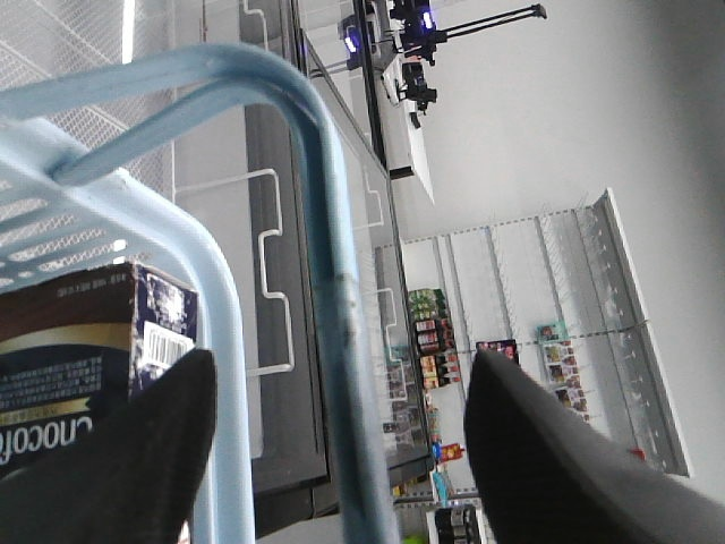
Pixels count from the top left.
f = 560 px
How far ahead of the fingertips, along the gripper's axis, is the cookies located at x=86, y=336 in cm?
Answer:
8.6 cm
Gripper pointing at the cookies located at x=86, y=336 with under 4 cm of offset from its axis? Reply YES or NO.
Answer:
NO
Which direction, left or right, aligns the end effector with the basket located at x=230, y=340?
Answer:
Left
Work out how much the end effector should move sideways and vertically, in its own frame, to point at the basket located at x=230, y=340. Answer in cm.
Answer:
5.7 cm left, 7.3 cm down
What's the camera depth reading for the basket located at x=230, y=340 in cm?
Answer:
27.8 cm
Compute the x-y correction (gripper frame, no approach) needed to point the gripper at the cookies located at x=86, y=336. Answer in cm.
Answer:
9.7 cm left, 3.7 cm down
